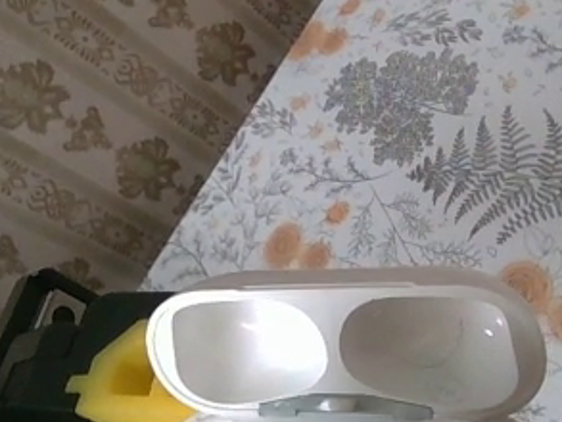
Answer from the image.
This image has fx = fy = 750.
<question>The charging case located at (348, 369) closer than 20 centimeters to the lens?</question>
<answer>yes</answer>
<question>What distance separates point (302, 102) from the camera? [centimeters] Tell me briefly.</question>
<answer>In this image, the depth of point (302, 102) is roughly 67.5 centimeters.</answer>
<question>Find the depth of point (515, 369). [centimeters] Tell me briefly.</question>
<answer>The range from the camera to point (515, 369) is 10.1 centimeters.</answer>
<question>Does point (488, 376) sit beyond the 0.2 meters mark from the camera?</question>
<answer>no</answer>
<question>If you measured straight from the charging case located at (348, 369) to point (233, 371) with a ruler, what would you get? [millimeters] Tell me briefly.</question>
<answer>Going straight from the charging case located at (348, 369) to point (233, 371) covers 19 millimeters.</answer>
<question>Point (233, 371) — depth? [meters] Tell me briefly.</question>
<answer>From where the picture was taken, point (233, 371) is about 0.118 meters away.</answer>
